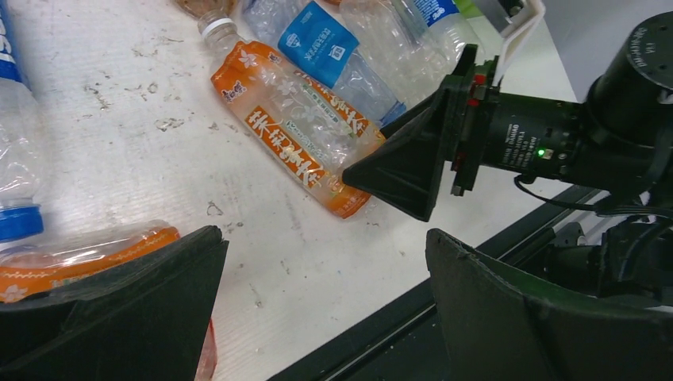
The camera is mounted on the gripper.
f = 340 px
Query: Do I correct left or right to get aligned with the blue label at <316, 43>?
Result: left
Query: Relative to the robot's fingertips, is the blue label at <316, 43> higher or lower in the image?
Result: higher
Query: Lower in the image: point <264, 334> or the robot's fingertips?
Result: point <264, 334>
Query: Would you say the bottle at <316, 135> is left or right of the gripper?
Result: left
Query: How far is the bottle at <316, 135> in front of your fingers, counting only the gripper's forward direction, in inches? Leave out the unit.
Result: 5.8
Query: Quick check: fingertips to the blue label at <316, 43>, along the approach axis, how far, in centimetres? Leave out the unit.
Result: 23.0
